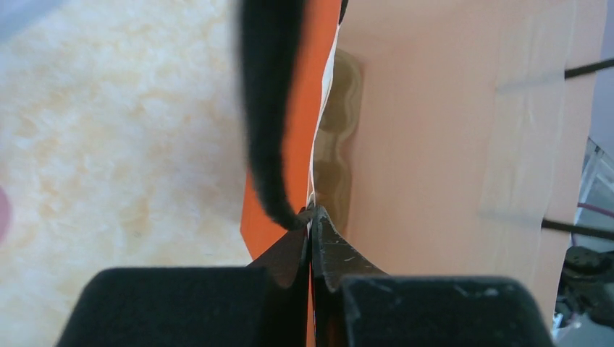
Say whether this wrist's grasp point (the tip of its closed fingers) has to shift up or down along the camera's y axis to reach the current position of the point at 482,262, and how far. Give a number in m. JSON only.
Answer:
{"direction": "down", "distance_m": 0.049}

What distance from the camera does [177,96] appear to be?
40.3cm

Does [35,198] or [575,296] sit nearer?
[35,198]

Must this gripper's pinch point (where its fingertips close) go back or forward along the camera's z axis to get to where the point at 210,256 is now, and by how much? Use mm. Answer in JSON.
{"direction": "forward", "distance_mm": 225}

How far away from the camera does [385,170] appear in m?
0.327

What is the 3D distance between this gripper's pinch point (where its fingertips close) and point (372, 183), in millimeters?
203

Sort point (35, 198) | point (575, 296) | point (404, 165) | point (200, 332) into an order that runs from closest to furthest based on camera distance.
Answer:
point (200, 332), point (404, 165), point (35, 198), point (575, 296)

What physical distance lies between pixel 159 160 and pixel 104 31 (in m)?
0.184

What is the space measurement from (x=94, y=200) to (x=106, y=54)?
0.185 meters

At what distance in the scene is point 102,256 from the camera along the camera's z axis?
0.343 meters

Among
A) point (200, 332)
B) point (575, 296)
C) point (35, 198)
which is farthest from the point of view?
point (575, 296)

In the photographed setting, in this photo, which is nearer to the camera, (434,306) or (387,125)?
(434,306)

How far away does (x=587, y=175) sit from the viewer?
0.581 m

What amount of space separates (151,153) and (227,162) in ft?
0.298

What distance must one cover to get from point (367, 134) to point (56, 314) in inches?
14.93

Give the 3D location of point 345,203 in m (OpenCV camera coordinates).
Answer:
(0.039, 0.035, 0.368)

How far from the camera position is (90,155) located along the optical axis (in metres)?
0.361

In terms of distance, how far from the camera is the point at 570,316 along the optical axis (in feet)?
1.643

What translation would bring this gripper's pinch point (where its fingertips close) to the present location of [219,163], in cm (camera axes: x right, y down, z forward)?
(-11.8, -3.3, 25.2)

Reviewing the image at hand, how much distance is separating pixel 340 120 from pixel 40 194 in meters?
0.344

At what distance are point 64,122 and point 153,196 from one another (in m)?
0.133

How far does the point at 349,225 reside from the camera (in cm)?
36.6

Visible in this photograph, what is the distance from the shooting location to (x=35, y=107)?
14.00 inches

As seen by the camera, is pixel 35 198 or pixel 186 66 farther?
pixel 186 66

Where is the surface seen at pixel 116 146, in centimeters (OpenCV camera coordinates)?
(-23.3, -3.3, 37.1)

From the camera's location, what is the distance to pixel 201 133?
402 mm

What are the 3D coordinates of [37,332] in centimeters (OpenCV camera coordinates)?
(-27.8, 16.1, 31.4)
